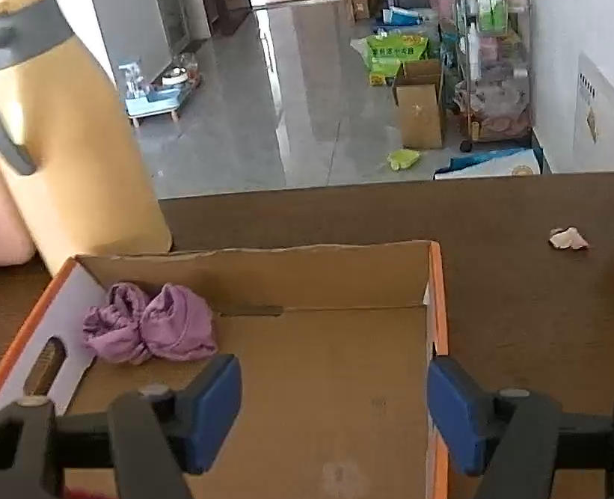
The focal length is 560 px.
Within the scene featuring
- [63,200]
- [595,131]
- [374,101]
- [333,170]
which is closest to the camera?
[63,200]

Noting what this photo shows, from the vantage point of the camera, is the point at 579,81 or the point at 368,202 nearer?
the point at 368,202

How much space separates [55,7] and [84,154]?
137mm

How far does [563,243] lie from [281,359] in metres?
0.28

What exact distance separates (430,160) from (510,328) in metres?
1.73

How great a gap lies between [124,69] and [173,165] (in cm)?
75.5

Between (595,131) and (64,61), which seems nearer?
(64,61)

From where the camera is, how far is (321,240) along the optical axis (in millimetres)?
554

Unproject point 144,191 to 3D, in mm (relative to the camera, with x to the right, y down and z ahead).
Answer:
(-160, -57, 531)

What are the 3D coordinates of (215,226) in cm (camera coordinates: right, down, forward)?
(-10.1, -2.5, 60.4)

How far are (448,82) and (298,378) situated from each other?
2004 millimetres

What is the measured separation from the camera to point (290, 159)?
7.665 feet

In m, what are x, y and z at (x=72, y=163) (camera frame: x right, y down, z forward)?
(-0.205, -0.074, 0.454)

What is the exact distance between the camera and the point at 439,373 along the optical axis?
116 mm

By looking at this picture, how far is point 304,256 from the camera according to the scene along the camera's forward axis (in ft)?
1.44

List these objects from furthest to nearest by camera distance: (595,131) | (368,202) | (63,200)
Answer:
(595,131) > (368,202) > (63,200)

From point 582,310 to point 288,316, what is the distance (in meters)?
0.25

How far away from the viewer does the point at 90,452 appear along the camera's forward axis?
88mm

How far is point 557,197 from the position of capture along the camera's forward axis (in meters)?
0.54

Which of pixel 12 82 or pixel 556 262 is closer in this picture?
pixel 12 82

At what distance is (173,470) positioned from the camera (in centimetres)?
7.1

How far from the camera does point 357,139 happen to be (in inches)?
93.60

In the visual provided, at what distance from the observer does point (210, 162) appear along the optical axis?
243.5 centimetres
